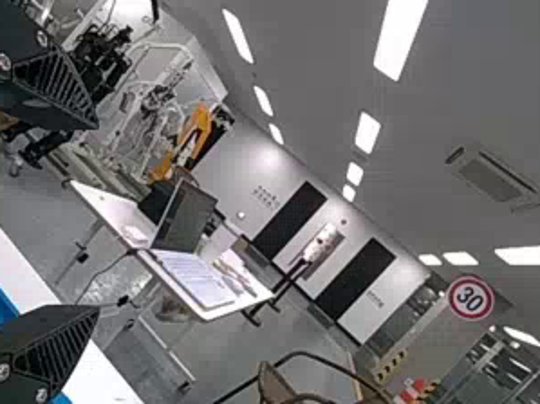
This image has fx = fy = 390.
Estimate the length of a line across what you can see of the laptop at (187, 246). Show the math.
Actual size ≈ 34.1 cm
Opposite edges: (175, 188), (199, 304)
Size in the image = √((199 - 175)² + (304 - 188)²) = 118 px
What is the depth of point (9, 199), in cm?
253.4
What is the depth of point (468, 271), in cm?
698.5
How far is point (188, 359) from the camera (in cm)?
249.5
